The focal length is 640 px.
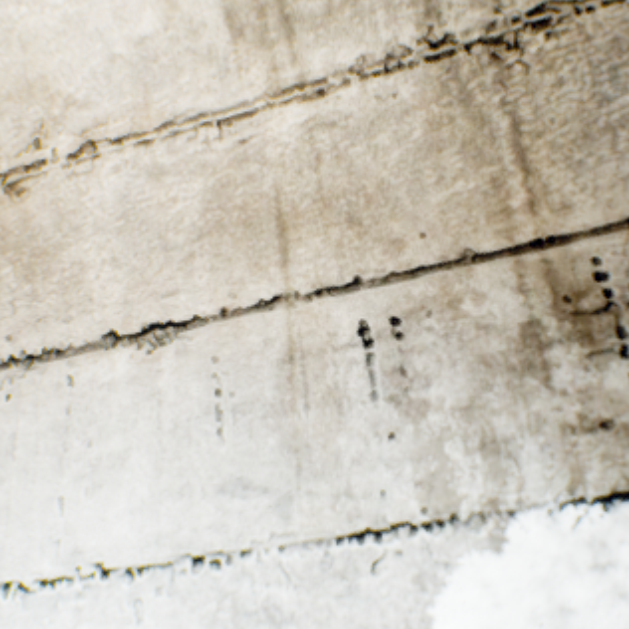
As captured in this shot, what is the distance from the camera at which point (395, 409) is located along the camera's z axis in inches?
32.4

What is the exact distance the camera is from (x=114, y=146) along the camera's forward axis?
1.08 m

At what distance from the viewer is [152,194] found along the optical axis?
3.46ft

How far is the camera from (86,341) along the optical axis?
1.04m

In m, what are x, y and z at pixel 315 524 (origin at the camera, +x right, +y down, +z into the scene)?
(0.00, 0.26, 0.80)

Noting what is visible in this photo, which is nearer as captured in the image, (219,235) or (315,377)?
(315,377)

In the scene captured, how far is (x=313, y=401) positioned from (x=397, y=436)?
0.13 metres

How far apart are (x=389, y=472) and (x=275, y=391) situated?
0.65ft

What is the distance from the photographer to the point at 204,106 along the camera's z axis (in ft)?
3.38

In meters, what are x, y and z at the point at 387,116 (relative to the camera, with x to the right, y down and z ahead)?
(0.11, -0.29, 0.94)

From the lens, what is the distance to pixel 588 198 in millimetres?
818

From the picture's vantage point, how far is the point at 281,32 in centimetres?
99

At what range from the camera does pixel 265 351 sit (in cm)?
92

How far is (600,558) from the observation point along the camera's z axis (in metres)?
0.67

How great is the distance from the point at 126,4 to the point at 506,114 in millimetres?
630

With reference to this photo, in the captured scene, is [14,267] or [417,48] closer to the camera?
[417,48]

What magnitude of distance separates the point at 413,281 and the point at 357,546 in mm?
353

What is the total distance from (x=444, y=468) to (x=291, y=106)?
59 cm

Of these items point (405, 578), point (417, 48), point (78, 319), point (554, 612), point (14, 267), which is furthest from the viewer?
point (14, 267)

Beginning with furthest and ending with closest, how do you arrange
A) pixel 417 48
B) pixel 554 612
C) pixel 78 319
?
pixel 78 319
pixel 417 48
pixel 554 612

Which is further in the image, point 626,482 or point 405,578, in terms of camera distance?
point 405,578

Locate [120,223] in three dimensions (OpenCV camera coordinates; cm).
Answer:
(-31, -15, 107)

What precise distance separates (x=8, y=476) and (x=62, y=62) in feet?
2.19
